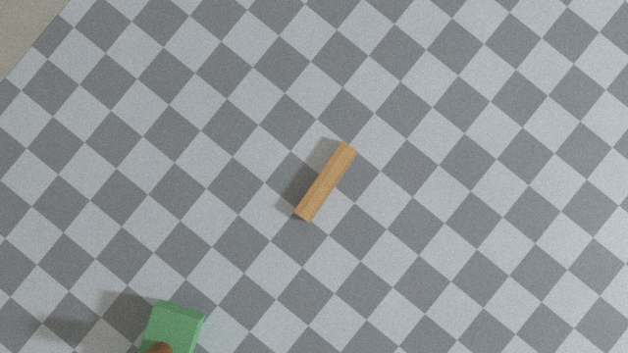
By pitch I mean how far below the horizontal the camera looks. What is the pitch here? 89 deg
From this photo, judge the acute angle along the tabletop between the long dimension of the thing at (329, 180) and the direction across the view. 55 deg
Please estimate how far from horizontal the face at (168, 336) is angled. 1 deg
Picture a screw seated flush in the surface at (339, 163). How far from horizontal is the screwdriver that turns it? 90 deg
